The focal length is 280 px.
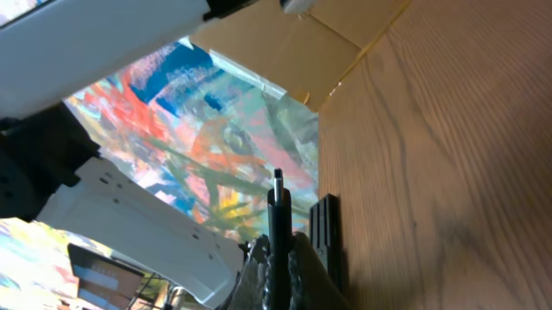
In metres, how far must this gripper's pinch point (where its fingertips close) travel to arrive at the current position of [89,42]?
0.191

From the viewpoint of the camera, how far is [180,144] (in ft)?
3.242

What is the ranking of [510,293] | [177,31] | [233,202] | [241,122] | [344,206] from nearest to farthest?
[177,31] → [510,293] → [344,206] → [241,122] → [233,202]

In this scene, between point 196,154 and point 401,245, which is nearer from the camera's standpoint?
point 401,245

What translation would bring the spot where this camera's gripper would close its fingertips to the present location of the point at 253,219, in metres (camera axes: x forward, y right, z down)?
(1.130, -0.088, 0.251)

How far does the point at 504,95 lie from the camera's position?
0.984ft

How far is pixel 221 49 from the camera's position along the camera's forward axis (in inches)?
28.22

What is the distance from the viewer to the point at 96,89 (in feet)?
2.865

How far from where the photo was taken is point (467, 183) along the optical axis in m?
0.294

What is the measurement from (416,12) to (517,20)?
250mm

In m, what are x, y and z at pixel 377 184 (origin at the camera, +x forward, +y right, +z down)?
(0.426, 0.159, 0.047)

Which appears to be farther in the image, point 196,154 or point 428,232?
point 196,154

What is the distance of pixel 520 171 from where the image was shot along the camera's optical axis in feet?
0.829

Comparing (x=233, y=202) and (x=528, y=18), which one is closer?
(x=528, y=18)

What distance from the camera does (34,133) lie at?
0.749 feet

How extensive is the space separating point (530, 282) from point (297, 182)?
820mm

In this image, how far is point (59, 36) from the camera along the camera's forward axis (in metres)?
0.183

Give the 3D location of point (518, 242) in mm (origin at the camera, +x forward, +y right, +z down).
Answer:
(231, 204, 74)

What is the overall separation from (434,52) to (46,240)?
219.1 cm

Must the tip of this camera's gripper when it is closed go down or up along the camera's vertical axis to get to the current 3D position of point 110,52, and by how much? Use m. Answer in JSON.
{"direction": "up", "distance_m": 0.106}

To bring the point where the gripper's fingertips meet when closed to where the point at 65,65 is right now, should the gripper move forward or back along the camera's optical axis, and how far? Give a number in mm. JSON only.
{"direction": "forward", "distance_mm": 98}

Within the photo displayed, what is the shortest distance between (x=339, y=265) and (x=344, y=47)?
0.502 m

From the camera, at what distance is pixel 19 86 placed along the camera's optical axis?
19.5 centimetres

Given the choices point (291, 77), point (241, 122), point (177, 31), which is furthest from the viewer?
point (241, 122)

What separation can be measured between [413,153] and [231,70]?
0.537m

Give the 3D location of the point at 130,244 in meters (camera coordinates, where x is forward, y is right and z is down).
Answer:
(0.267, -0.137, 0.088)

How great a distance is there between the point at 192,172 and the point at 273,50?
596 mm
